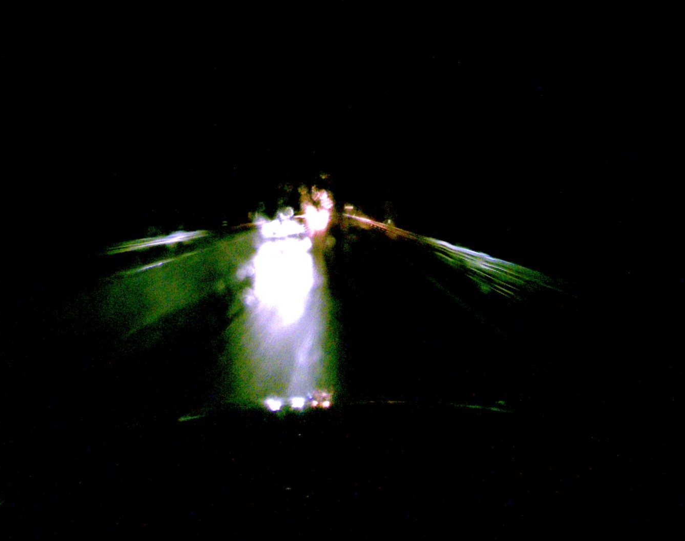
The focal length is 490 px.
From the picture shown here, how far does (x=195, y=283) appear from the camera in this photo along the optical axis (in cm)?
1088

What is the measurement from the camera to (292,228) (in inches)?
1050

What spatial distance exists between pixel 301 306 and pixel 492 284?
11.1 ft

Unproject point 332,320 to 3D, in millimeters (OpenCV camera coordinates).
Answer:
(-147, 680, 7052)

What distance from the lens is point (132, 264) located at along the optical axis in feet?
20.6

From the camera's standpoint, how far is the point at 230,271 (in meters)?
13.0

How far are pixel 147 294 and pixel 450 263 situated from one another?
25.2 feet

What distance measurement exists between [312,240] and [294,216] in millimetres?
1638

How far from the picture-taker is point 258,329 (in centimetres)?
675

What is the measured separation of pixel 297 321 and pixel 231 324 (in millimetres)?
908

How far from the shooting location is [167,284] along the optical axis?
7.16 meters

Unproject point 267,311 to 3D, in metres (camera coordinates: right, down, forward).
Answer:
(-1.13, 0.60, 7.59)

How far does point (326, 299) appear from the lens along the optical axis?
28.4 feet

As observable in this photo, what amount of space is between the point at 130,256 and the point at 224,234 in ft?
65.8

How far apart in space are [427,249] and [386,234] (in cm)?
1182

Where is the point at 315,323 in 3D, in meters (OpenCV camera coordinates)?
(-0.38, 0.71, 6.95)

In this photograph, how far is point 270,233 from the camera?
26.5 metres

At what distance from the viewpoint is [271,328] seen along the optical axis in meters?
6.79
